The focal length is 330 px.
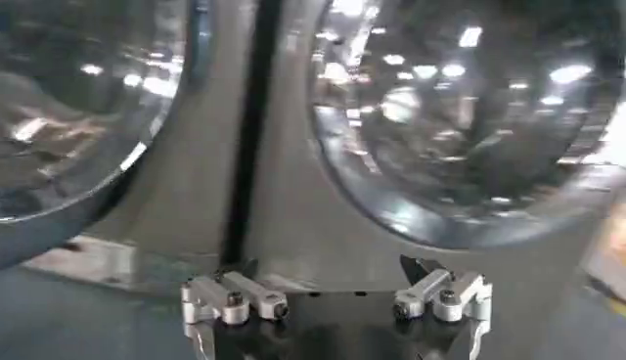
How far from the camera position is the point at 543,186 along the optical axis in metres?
0.510

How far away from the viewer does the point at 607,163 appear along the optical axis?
46.1 centimetres

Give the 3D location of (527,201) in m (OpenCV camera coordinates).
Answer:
(0.336, 0.024, 0.512)

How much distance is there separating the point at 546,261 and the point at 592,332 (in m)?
0.730

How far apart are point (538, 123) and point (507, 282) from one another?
0.309m

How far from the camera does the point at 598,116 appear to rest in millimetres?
482

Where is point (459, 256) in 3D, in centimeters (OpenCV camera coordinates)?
(28.3, 14.0, 64.1)

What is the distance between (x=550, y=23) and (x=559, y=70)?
0.250 feet

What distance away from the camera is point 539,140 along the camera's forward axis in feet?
1.796

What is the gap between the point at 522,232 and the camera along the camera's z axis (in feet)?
1.675

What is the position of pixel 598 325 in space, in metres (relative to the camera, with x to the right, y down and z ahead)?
(0.975, 0.481, 1.112)

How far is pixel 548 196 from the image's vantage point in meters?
0.497

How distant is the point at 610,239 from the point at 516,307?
1.233 metres

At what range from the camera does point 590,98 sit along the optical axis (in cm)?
49.6

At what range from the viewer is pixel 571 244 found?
0.599 meters

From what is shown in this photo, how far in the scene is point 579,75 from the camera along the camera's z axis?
19.98 inches

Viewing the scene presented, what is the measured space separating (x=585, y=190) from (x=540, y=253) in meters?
0.185
